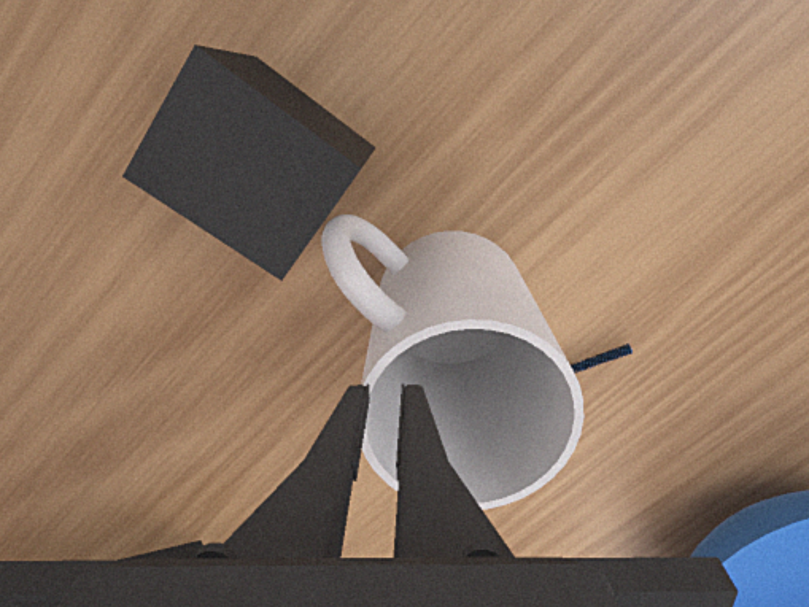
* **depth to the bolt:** 26.0 cm
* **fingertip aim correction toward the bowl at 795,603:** right 24.9 cm, down 24.7 cm
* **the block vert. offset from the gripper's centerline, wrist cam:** up 4.6 cm
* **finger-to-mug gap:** 13.1 cm
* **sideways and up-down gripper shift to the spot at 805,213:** right 19.0 cm, up 0.8 cm
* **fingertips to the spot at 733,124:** right 14.7 cm, up 4.9 cm, forward 13.0 cm
